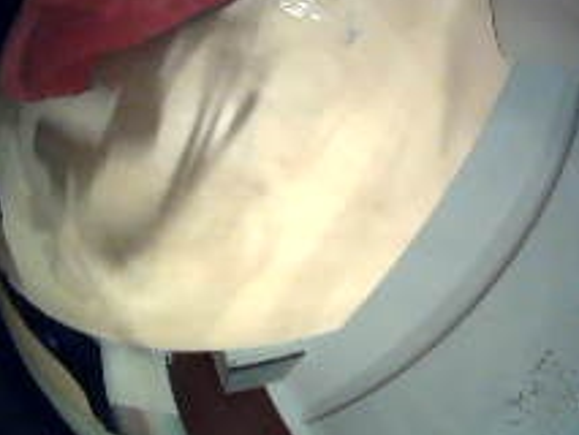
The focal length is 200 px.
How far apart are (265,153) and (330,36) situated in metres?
0.081

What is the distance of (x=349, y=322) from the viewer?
34.14 inches

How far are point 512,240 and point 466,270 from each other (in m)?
0.182

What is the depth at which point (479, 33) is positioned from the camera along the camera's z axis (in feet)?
0.314

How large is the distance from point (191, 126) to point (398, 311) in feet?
2.799

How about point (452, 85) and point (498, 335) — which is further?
point (498, 335)

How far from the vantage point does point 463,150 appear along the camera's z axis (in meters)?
0.204

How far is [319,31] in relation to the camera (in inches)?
3.32

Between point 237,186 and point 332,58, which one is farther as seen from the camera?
point 237,186

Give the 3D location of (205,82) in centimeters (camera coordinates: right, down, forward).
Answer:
(-4.7, -6.4, 8.9)

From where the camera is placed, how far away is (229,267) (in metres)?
0.172

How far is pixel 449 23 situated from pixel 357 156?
15.7 centimetres

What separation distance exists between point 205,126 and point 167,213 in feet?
0.196

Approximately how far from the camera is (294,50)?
89mm

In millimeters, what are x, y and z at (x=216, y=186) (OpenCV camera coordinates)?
(-46, -18, 126)

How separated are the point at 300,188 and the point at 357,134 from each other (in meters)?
0.059

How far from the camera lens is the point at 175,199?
12.2 cm

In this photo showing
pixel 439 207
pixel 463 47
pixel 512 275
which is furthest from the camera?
pixel 439 207

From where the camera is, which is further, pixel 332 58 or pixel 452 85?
pixel 452 85

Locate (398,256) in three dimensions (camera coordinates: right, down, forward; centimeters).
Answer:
(16.7, 6.8, 29.3)

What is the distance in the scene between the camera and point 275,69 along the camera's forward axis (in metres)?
0.094

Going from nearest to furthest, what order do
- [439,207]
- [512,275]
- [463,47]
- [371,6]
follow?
[371,6], [463,47], [512,275], [439,207]

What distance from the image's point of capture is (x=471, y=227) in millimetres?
500
